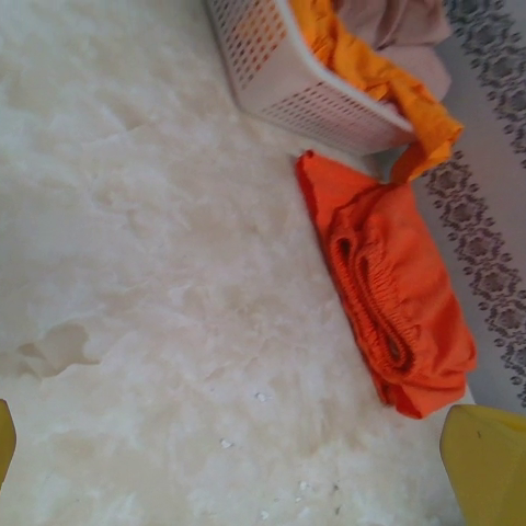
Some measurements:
1. fingers to the white basket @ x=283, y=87 how far
Round it.
38 cm from the fingertips.
2. The cloth @ x=388, y=271 — left of the gripper or not? Reply YES or NO.
NO
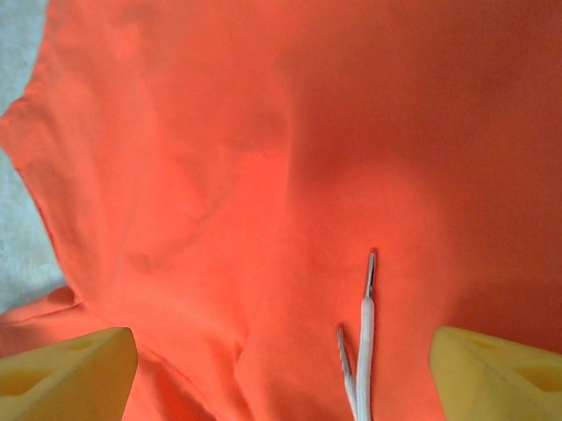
3. fingers to the orange cloth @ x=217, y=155 how far
Round it.
12 cm from the fingertips.
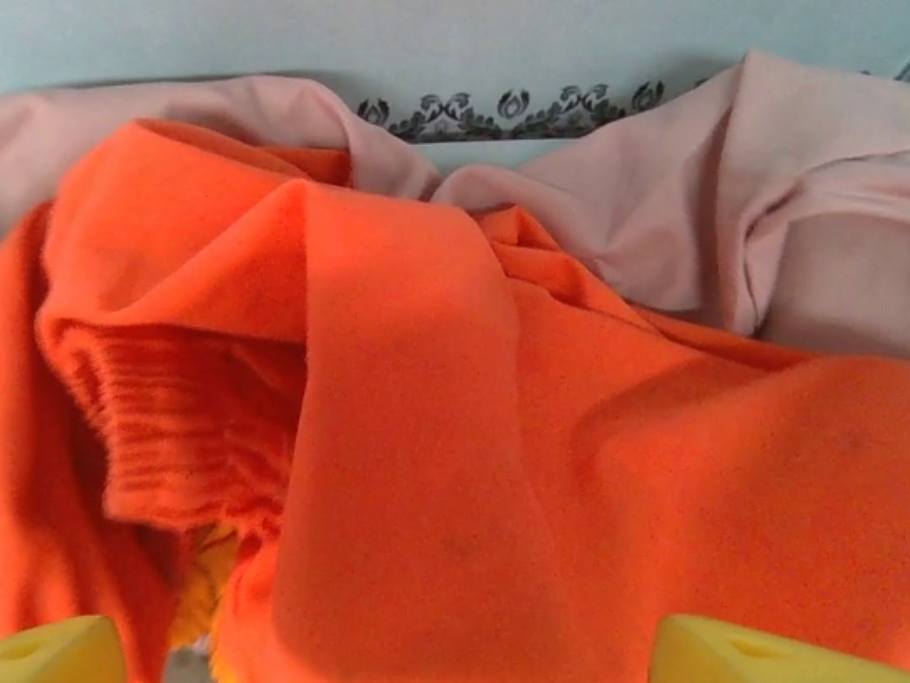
4. fingers to the orange cloth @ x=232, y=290 how far
Round it.
9 cm from the fingertips.
